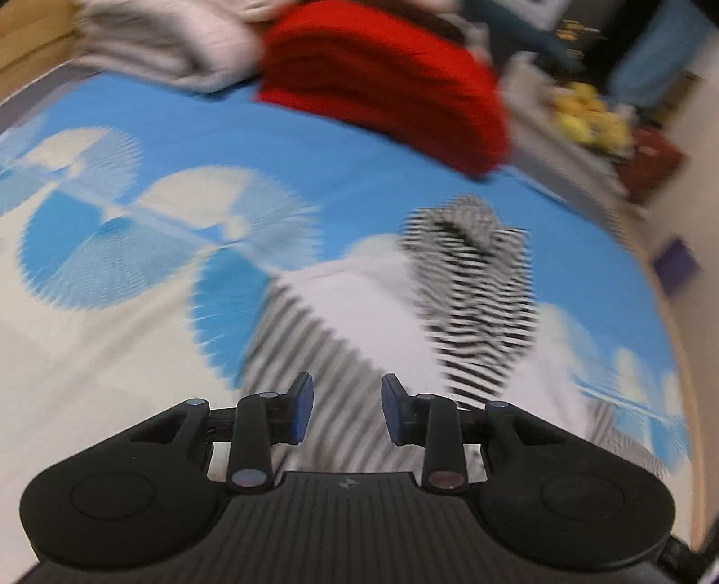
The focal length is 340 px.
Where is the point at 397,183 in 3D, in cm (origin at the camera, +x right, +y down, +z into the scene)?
(8.5, -21.7, 59.0)

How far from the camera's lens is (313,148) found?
56.9cm

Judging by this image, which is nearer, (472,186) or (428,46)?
(428,46)

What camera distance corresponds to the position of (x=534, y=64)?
141.5cm

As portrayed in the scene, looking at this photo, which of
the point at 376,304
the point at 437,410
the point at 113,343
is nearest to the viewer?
the point at 437,410

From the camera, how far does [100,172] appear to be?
0.379m

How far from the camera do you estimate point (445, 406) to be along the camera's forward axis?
9.8 cm

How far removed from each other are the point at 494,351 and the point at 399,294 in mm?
158

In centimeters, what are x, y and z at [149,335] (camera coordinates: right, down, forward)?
(-20.7, 3.5, 29.8)

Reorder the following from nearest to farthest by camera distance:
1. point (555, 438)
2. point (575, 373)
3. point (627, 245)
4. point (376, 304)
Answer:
point (555, 438)
point (376, 304)
point (575, 373)
point (627, 245)

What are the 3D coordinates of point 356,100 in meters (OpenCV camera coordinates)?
(0.009, -0.419, 0.612)

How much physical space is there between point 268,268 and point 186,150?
277 millimetres

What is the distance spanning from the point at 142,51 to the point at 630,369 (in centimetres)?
135.6

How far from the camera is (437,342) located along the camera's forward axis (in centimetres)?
41.3

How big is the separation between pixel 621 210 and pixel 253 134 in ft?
4.975

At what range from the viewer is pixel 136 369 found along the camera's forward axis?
0.277 meters

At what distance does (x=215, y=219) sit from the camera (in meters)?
0.405

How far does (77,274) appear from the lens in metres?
0.296

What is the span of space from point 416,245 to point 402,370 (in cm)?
19.9

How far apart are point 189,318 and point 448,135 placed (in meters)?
0.613

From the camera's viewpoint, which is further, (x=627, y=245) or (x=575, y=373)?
(x=627, y=245)

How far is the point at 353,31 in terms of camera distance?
464mm

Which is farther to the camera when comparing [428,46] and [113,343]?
[428,46]
